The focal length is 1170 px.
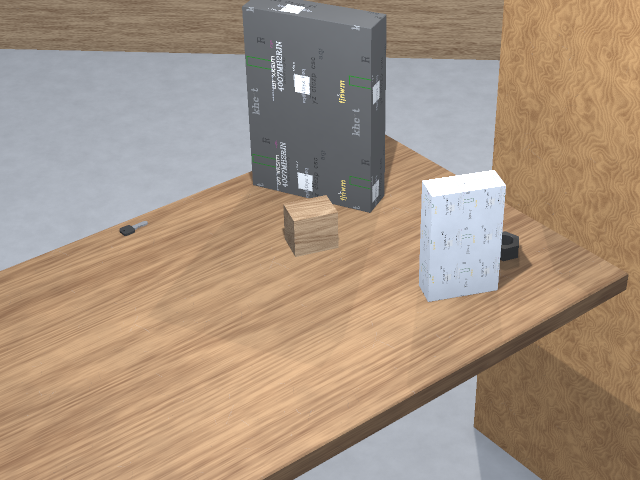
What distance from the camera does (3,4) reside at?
4164 mm

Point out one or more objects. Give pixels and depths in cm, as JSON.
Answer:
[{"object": "box", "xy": [461, 235], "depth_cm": 146.5}]

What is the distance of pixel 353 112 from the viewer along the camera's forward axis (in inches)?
63.45

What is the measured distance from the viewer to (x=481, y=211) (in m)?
1.452

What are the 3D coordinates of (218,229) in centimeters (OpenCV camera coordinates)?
(-14.5, -1.5, 166.4)

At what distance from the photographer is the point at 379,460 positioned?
248.3cm

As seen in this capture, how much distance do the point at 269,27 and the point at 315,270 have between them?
1.115 feet

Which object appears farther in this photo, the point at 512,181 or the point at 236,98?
the point at 236,98

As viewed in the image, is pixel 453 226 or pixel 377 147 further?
pixel 377 147

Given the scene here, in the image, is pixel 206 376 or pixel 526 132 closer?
pixel 206 376

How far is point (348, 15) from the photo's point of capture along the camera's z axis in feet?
5.140

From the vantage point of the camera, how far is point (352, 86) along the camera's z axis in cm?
159.0

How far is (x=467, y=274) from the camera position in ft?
4.927

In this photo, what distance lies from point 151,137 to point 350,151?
212.5cm

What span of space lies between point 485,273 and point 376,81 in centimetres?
30.5

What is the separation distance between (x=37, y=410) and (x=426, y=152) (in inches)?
92.79

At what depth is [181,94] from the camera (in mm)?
3929

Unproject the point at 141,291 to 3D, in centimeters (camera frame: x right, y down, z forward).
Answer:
(-23.7, 6.8, 154.4)
